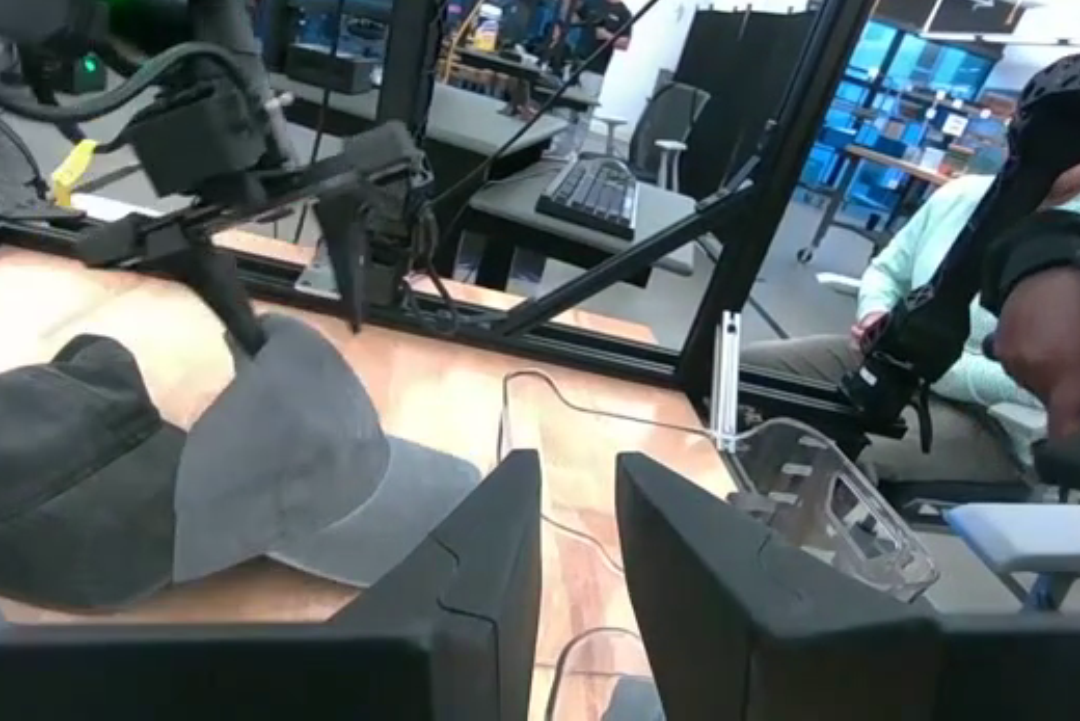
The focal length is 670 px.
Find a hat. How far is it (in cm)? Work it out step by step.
Position in the image: (329, 493)
Endpoints: (223, 568), (371, 399)
Size in the image = √((371 − 223)² + (568 − 399)²) = 225 px
Actual size ≈ 13.0 cm
Depth = focal length × actual size / size in the image = 670 × 13.0 / 225 = 38.7 cm
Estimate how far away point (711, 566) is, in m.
0.067
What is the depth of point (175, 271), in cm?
35.3
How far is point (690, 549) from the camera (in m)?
0.072
